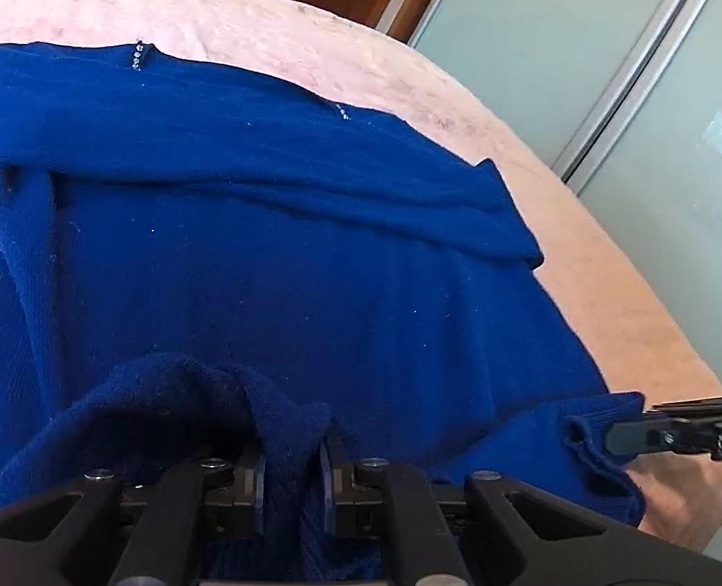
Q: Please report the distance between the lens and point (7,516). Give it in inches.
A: 2.5 inches
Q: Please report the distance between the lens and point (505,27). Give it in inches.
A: 47.6 inches
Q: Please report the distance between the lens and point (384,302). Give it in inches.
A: 10.5 inches
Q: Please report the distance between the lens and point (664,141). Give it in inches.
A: 33.8 inches
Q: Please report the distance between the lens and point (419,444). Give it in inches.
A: 8.1 inches
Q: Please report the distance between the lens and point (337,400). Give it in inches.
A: 8.1 inches
